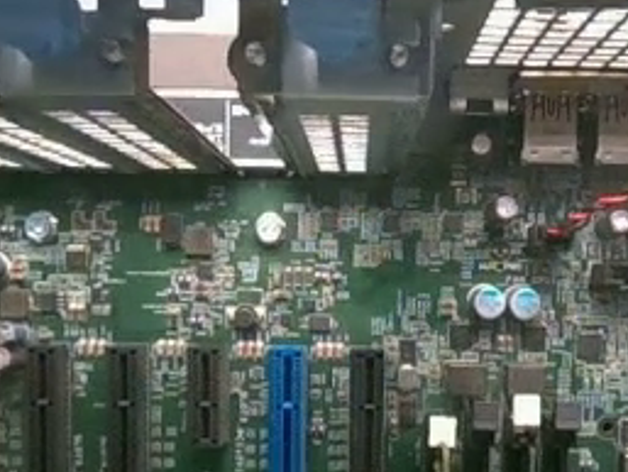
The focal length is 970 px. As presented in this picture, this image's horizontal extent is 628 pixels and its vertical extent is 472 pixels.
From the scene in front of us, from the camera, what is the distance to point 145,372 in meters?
0.25

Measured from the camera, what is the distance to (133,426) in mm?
241

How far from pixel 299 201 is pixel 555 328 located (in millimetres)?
74

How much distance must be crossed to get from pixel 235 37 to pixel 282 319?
0.387 feet

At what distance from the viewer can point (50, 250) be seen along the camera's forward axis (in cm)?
25.4

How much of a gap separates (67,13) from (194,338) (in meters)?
0.13

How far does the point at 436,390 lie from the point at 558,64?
8.8 cm

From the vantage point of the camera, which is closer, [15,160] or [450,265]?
[15,160]

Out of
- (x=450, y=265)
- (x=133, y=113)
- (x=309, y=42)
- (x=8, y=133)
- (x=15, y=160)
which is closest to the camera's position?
(x=309, y=42)

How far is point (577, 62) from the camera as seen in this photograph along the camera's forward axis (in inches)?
8.15

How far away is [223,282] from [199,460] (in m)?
0.05

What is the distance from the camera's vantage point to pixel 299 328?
24.9 centimetres

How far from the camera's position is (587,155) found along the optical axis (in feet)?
0.79

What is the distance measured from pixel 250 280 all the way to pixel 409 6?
0.403 feet

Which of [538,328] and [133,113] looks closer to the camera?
[133,113]

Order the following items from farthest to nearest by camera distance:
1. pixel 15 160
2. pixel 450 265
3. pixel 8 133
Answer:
pixel 450 265 > pixel 15 160 > pixel 8 133

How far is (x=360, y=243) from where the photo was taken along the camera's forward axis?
0.25 metres

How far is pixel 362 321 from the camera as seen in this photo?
0.25 meters

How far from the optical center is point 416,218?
0.817 feet

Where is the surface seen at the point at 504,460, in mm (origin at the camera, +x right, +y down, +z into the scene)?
(49, 58, 242)

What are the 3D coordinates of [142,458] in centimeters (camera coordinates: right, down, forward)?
(-4.3, 5.7, 24.4)

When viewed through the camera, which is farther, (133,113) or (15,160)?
(15,160)

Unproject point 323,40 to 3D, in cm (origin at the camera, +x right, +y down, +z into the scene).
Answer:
(0.2, -2.6, 13.4)
